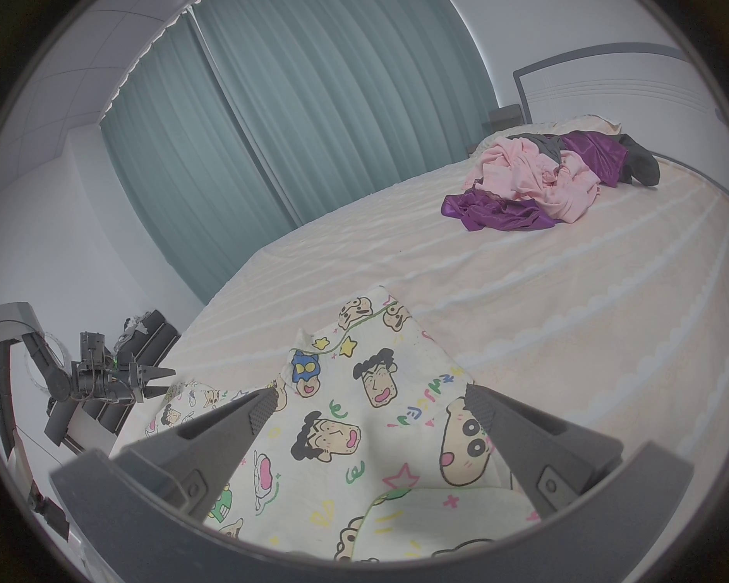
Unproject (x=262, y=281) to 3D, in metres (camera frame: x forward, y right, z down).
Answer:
(0.595, -0.325, -0.031)

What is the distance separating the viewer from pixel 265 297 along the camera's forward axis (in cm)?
47.4

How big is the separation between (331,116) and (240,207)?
1.011 meters

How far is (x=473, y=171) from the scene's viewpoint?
0.461 meters

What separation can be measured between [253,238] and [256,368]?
167.0 cm

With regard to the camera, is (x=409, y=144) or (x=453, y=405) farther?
(x=409, y=144)

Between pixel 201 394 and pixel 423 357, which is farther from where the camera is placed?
pixel 201 394

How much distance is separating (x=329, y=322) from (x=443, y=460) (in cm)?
21.7

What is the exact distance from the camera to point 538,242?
0.691 ft

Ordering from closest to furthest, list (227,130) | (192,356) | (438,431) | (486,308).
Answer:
(438,431), (486,308), (192,356), (227,130)

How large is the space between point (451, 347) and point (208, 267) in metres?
2.348

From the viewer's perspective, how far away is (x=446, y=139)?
45.95 inches

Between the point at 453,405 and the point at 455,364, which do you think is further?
the point at 455,364

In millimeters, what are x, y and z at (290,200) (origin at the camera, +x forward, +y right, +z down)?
(1382, -565, -689)

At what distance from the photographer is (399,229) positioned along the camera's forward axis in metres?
0.433

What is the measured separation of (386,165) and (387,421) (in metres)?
1.510

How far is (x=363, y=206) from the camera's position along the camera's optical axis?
2.786ft

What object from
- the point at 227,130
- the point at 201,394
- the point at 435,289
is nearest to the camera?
the point at 435,289

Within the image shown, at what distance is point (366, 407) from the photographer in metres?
0.154

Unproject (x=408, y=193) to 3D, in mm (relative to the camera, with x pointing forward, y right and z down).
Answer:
(700, 167, -371)

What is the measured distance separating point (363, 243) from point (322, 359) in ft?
1.017

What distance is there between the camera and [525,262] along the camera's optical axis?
0.197 m

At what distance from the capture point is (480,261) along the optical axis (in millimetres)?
235
